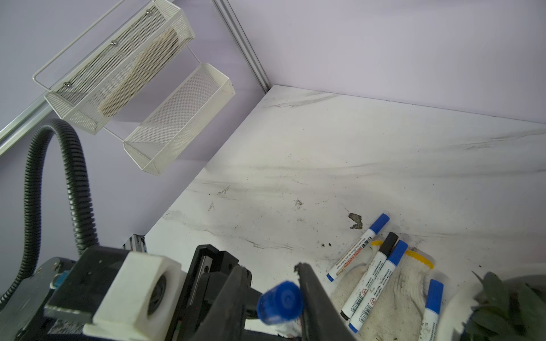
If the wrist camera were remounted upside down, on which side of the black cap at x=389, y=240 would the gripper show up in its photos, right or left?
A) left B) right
B) right

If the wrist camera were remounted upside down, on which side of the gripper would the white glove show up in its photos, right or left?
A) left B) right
A) left

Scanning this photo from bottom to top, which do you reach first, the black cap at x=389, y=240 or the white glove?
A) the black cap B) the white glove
B) the white glove

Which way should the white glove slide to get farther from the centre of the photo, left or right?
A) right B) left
A) right

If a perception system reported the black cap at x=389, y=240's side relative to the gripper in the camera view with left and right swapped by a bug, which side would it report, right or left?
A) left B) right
A) left

